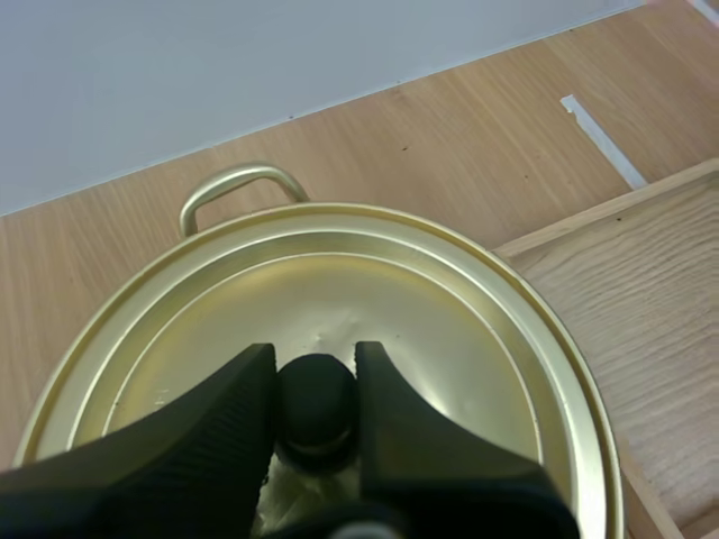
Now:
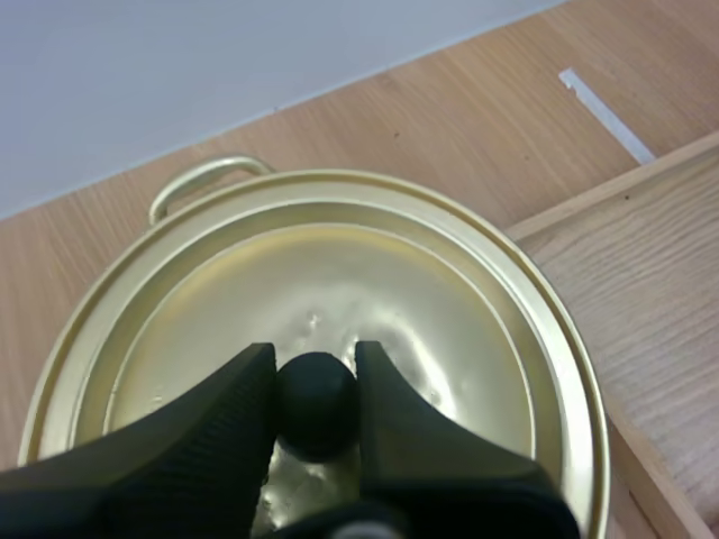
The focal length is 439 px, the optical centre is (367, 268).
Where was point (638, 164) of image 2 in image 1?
[631, 189]
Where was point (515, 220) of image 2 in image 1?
[512, 236]
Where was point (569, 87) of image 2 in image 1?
[569, 112]
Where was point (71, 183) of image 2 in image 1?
[93, 179]
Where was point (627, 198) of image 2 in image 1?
[619, 220]
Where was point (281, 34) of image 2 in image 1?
[302, 49]
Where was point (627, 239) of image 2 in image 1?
[617, 259]
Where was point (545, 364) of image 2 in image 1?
[537, 370]
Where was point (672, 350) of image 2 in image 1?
[654, 364]
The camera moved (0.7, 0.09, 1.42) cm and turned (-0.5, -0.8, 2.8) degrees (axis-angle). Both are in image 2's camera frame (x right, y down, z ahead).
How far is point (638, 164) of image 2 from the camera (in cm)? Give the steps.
Match in image 1: (631, 189)
Lens distortion: small
Corrected for the turn = (631, 189) rotated by (0.5, 0.8, -2.8) degrees = (636, 171)
Shift in y = 171 - 164 = 7 px, too small to triangulate
Estimated depth: about 26.7 cm
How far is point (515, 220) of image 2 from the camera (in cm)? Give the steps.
Match in image 1: (512, 236)
Lens distortion: small
Corrected for the turn = (512, 236) rotated by (0.5, 0.8, -2.8) degrees = (517, 225)
Shift in y = 225 - 220 = 5 px, too small to triangulate
Estimated depth: about 25.2 cm
